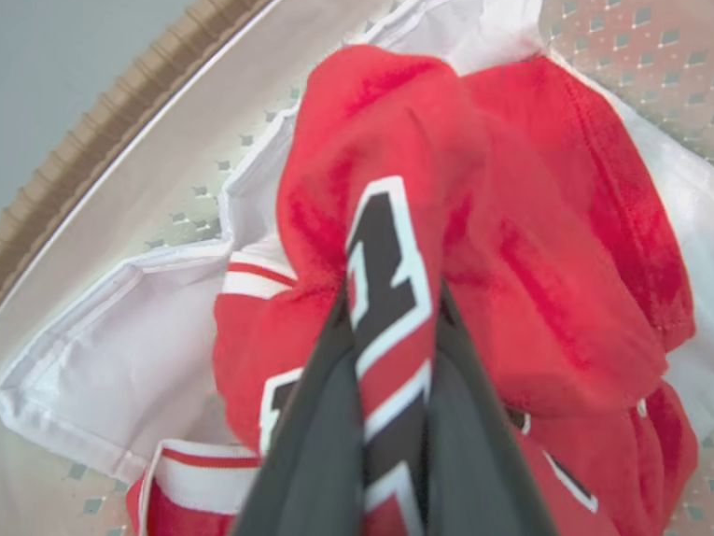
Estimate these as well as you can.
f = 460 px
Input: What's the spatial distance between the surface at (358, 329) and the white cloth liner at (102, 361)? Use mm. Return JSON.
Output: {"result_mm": 123}
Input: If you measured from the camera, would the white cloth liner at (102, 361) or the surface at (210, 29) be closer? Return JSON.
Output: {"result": "surface at (210, 29)"}
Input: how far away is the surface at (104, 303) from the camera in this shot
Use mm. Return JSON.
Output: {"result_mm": 155}
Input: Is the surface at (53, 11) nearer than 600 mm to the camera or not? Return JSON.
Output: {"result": true}
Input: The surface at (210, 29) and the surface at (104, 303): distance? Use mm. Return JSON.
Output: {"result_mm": 95}
